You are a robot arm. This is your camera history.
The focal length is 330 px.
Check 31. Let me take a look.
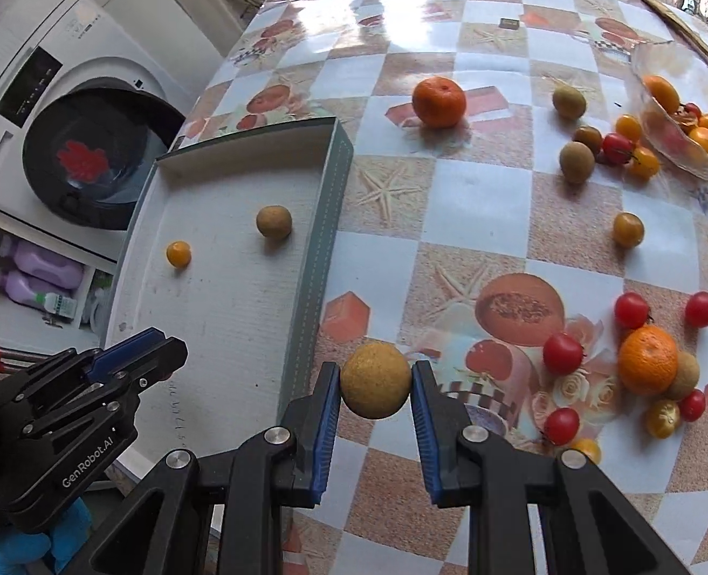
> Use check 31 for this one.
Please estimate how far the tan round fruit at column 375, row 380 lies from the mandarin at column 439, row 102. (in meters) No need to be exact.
Roughly 0.18 meters
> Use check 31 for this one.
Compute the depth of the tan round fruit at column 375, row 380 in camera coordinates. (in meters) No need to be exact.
Roughly 0.11 meters
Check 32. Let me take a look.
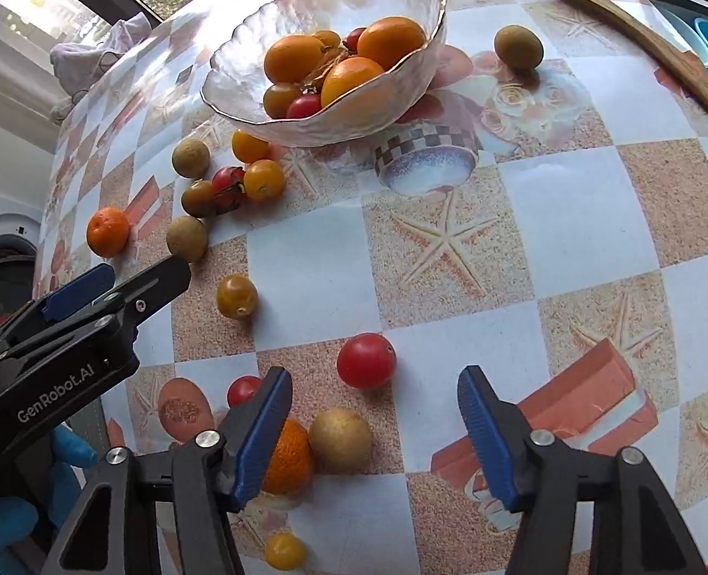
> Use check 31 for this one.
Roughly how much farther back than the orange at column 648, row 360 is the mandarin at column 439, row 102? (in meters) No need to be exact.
Roughly 0.08 meters
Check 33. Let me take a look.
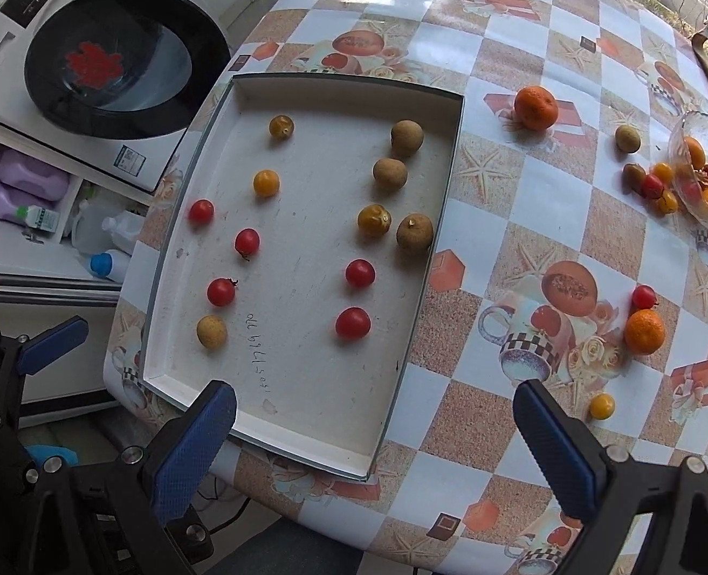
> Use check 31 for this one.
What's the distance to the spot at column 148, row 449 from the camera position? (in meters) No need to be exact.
Roughly 0.23 meters
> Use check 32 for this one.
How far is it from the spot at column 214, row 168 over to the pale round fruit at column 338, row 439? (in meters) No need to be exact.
Roughly 0.18 meters
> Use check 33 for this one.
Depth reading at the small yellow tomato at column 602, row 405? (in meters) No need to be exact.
Roughly 0.19 meters
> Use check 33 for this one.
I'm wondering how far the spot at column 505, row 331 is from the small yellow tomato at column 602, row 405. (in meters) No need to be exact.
Roughly 0.10 meters
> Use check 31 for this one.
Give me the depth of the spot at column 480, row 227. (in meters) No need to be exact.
Roughly 0.19 meters
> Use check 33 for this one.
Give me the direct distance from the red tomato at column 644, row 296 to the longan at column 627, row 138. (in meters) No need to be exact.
Roughly 0.14 meters
